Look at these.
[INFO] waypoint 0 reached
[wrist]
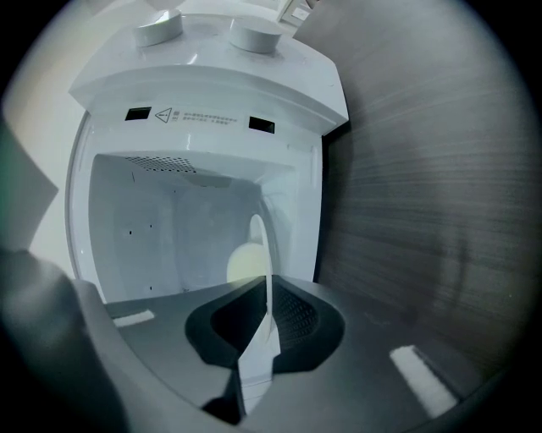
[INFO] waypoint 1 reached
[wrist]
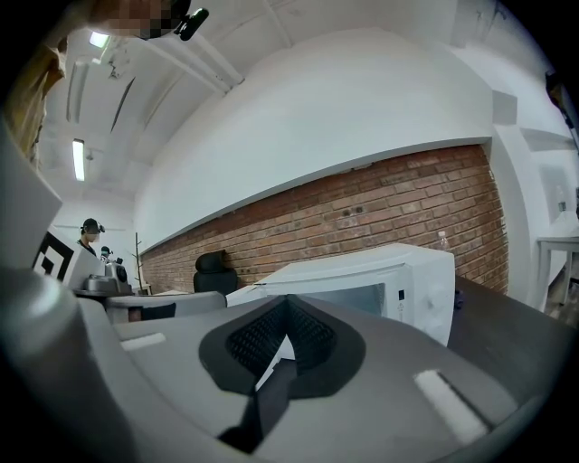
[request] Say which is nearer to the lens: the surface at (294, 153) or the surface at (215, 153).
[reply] The surface at (294, 153)
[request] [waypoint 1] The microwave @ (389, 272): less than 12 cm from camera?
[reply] No
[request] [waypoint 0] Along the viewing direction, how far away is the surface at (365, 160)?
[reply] 8.9 cm
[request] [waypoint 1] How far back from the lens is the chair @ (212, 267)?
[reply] 96.8 cm
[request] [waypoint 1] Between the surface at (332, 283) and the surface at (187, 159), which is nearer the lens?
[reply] The surface at (332, 283)
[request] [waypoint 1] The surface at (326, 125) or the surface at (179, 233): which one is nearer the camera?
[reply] The surface at (326, 125)
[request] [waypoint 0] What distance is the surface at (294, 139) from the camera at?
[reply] 10.5 cm
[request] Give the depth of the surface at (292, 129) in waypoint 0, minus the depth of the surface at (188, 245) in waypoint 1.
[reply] -123.4 cm
